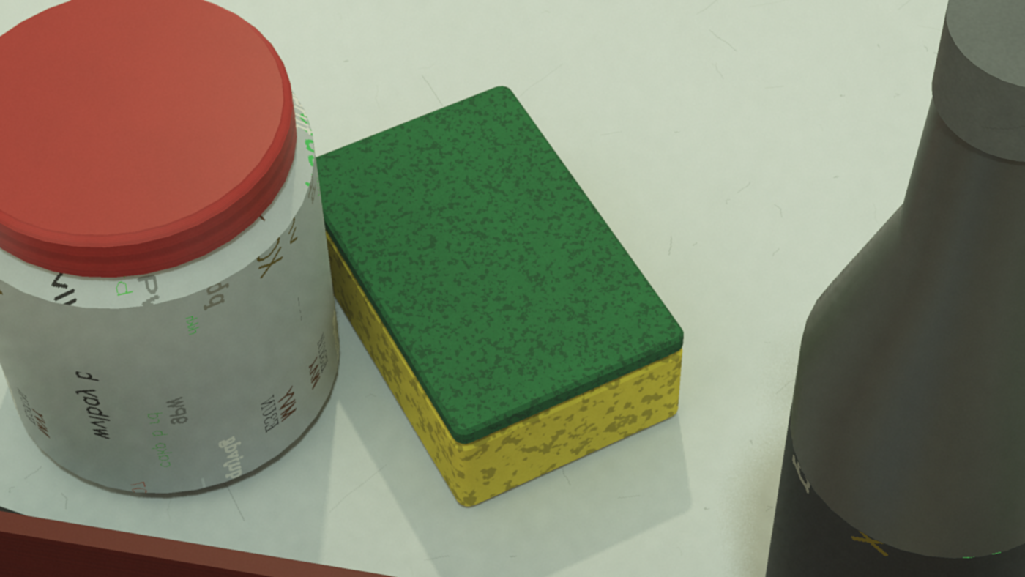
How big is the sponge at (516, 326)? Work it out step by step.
Real size ~ 10.6 cm
Endpoints: (396, 126), (592, 452)
Apparent size = sqrt((592 - 396)**2 + (452 - 126)**2) = 380 px
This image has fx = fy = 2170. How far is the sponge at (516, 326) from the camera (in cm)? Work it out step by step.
Depth = focal length * real size / apparent size = 2170 * 10.6 / 380 = 60.5 cm
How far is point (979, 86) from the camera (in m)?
0.344
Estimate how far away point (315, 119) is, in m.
0.649
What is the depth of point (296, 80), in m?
0.659
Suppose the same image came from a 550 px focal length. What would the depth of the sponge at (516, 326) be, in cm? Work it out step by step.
Depth = focal length * real size / apparent size = 550 * 10.6 / 380 = 15.3 cm
